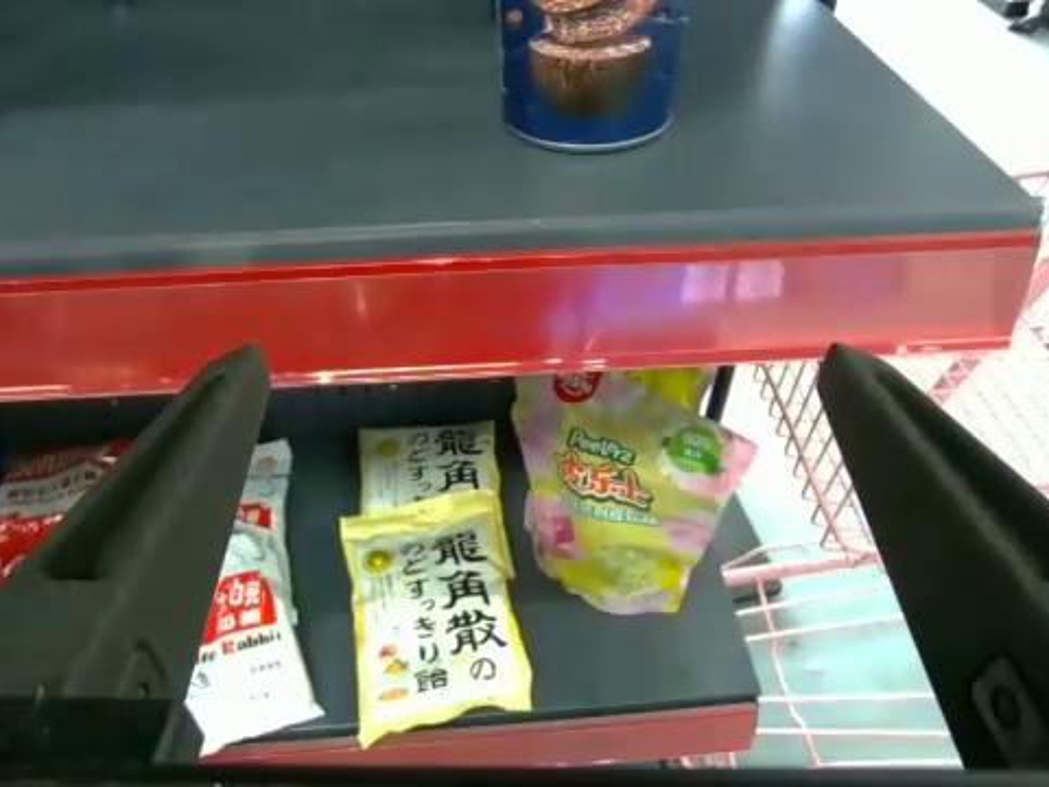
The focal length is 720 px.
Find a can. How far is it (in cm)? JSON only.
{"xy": [591, 51], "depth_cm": 24.3}
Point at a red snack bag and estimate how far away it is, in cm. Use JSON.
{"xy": [46, 479], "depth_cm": 57.6}
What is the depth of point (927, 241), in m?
0.240
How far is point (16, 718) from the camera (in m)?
0.061
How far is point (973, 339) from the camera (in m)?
0.255
